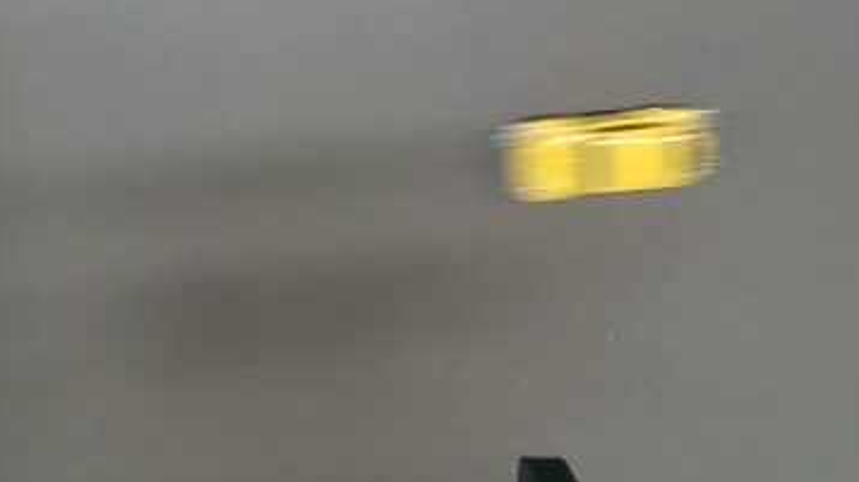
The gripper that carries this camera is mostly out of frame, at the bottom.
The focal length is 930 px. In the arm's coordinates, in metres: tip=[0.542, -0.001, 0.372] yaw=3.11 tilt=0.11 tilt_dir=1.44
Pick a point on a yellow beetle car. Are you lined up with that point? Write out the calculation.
Yellow beetle car: at (641, 147)
Where the gripper would land: (294, 98)
Offset right in the picture ≈ 0.200 m
Offset up in the picture ≈ -0.030 m
Picture right, in the arm's axes = (cos(yaw), sin(yaw)) = (cos(3.11), sin(3.11)) = (-1.000, 0.032)
Picture up, in the arm's axes = (-sin(yaw), cos(yaw)) = (-0.032, -1.000)
Move = offset right × picture right + offset up × picture up = 0.200 × (-1.000, 0.032) + (-0.030) × (-0.032, -1.000) = (-0.199, 0.036) m
Goal = tip + move = (0.542, -0.001) + (-0.199, 0.036) = (0.343, 0.035) m
Length of the move = √((-0.199)² + 0.036²) = 0.202 m
Lined up (within 0.02 m)? 0.202 ≥ 0.02, so no
